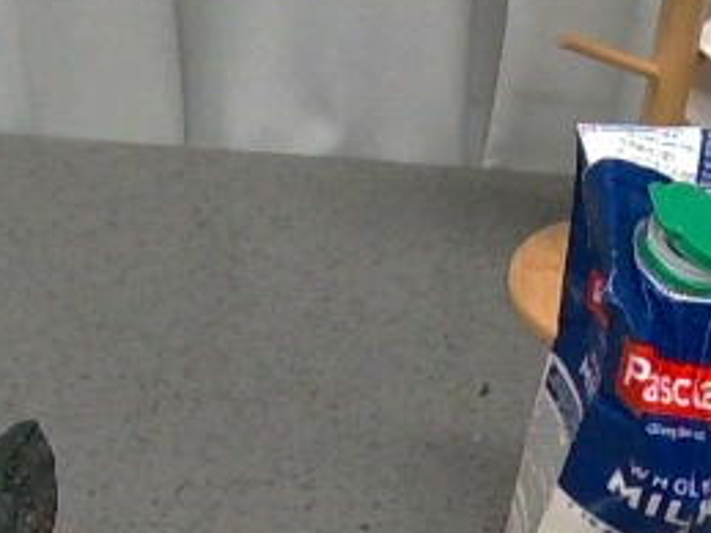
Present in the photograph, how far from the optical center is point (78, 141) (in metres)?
0.728

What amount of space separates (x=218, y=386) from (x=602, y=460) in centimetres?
25.7

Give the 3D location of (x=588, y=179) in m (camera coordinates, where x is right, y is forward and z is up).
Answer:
(0.069, 0.320, 0.025)

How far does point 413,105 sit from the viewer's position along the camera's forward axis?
2.289 feet

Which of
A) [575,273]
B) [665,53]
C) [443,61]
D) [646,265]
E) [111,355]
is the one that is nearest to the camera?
[646,265]

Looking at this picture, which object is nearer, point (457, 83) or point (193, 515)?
point (193, 515)

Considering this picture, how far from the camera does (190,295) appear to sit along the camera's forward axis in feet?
1.942

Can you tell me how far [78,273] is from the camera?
23.84 inches

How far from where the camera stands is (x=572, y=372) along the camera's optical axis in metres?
0.343

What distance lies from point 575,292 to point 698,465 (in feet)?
0.222

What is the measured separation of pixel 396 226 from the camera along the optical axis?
2.158ft

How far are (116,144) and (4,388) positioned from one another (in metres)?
0.248

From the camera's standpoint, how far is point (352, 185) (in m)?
0.693

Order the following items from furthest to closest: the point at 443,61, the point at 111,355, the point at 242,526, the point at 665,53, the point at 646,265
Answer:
the point at 443,61 → the point at 111,355 → the point at 665,53 → the point at 242,526 → the point at 646,265

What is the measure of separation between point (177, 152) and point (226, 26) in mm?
90

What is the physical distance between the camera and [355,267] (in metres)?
0.620

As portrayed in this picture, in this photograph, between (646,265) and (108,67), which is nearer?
(646,265)

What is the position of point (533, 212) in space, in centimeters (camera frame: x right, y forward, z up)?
(11.1, 67.6, 3.3)

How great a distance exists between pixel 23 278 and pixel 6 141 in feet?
0.537

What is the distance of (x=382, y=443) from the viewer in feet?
1.644

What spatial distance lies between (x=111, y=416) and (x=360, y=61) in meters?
0.288

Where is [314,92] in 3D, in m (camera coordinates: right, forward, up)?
(-0.026, 0.703, 0.111)
